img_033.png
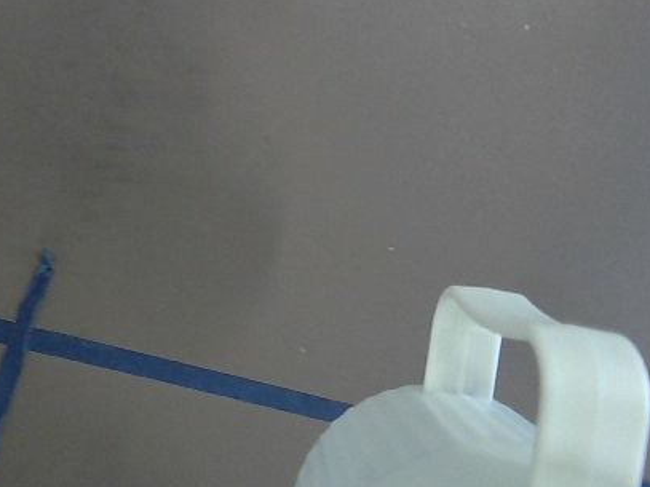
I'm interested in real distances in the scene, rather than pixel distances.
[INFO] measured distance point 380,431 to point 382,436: 3 mm
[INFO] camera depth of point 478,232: 357 mm
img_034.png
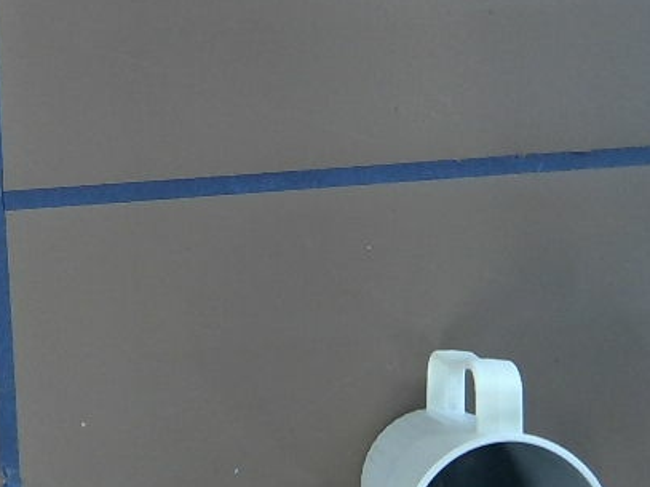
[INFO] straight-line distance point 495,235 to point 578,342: 67 mm
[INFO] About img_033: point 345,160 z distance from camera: 340 mm
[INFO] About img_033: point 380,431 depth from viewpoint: 173 mm
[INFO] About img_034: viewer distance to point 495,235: 384 mm
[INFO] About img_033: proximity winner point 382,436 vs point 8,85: point 382,436
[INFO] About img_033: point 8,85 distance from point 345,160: 149 mm
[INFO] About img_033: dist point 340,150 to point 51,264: 136 mm
